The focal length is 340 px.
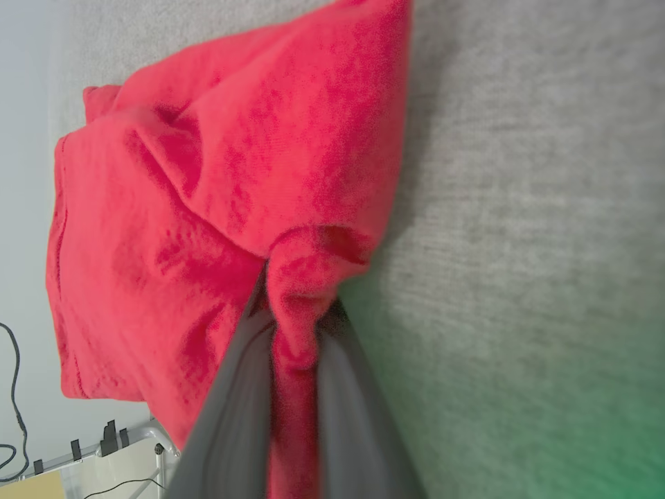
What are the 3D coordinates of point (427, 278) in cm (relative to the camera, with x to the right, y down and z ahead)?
(2.1, 0.6, 7.8)

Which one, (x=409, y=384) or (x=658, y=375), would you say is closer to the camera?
(x=658, y=375)

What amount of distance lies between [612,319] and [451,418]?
0.039 meters

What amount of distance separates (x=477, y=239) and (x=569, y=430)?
39mm

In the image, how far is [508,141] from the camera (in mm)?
63

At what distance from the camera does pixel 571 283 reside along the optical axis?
0.062 m

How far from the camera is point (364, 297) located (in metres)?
0.089

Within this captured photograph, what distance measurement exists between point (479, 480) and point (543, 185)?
0.066 m

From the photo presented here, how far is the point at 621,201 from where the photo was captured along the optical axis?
56mm

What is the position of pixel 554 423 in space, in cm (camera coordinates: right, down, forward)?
(4.2, 3.3, 6.8)

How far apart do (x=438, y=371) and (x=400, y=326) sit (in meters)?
0.013

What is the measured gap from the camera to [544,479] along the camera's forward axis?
7.1 cm

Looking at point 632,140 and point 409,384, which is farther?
point 409,384

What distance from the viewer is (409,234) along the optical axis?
0.257 ft

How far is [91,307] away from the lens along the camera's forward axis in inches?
5.76

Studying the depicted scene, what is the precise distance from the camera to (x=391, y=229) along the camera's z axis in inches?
3.17

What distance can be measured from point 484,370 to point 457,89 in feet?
0.185

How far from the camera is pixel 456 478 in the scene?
0.083 m

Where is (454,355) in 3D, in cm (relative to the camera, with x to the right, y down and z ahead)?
(2.6, 2.3, 7.7)

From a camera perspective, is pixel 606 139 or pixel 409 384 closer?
pixel 606 139
